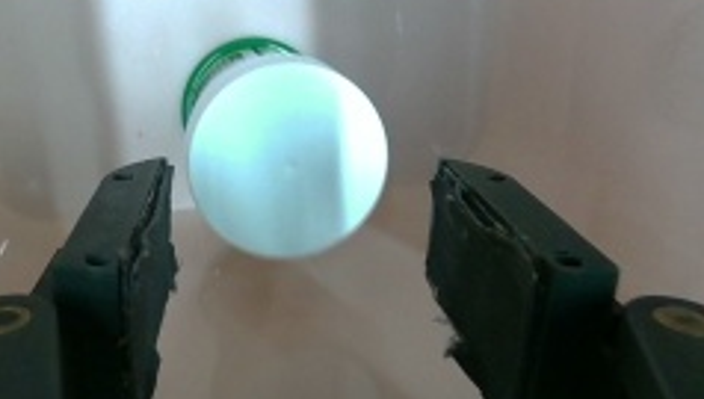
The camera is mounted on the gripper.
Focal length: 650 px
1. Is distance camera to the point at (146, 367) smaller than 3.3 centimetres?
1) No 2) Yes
1
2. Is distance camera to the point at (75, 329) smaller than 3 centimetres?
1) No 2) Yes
1
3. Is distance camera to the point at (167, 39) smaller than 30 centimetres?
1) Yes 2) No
1
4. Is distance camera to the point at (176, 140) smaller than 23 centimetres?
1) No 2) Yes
2
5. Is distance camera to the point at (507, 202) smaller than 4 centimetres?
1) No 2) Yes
1
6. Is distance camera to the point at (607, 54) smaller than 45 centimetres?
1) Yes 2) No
1
